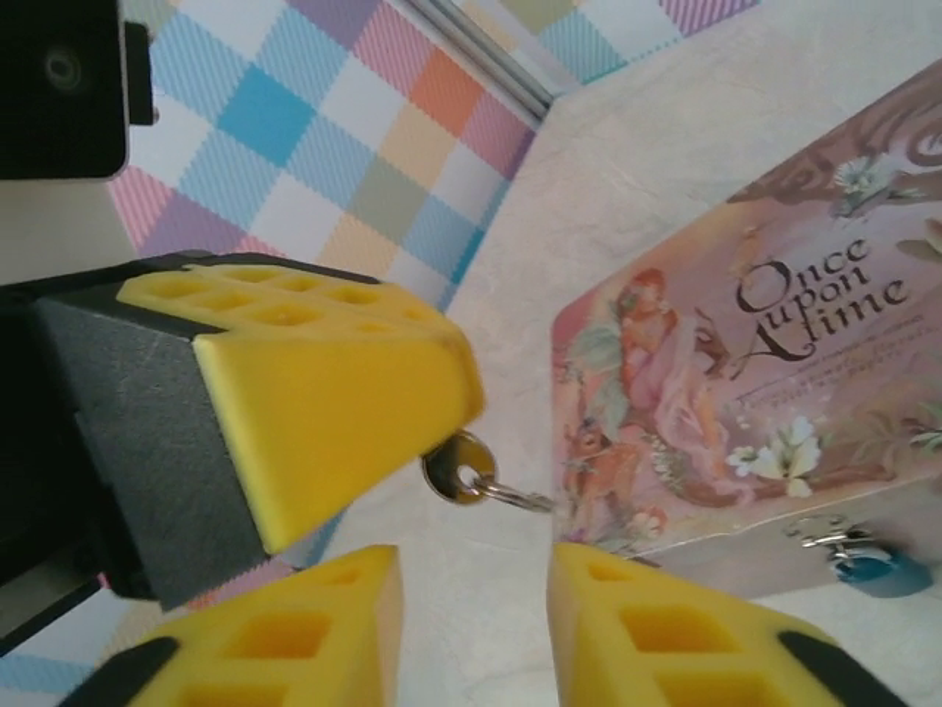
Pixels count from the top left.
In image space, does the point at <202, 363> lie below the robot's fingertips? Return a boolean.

False

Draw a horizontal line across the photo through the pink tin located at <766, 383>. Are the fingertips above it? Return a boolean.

False

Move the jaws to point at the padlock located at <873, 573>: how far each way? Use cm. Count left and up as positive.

[-15.6, -10.1]

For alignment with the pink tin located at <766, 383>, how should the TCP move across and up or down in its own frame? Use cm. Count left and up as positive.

[-12.6, -4.6]

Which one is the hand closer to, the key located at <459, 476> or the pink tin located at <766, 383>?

key

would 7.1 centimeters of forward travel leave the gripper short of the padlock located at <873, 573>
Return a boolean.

True

